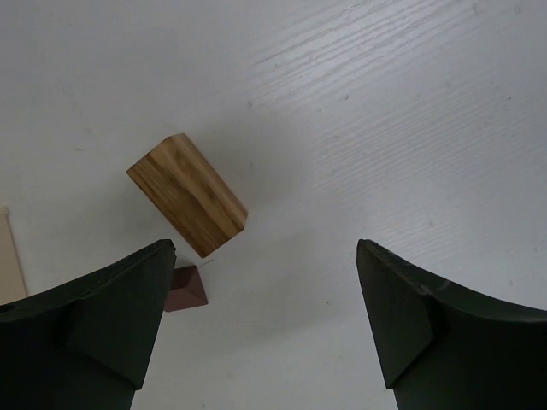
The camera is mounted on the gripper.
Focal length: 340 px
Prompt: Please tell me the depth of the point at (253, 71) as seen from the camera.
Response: 17.8 cm

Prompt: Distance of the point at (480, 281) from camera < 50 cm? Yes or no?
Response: Yes

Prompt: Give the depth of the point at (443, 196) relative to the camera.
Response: 19.7 cm

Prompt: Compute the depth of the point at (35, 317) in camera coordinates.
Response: 6.7 cm

